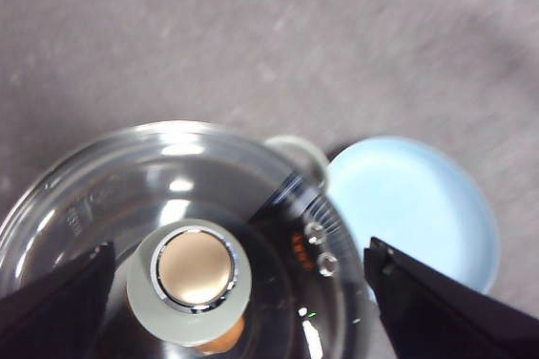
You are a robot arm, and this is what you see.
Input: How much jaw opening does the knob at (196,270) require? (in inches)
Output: 1.5
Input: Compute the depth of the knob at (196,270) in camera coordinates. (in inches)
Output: 9.0
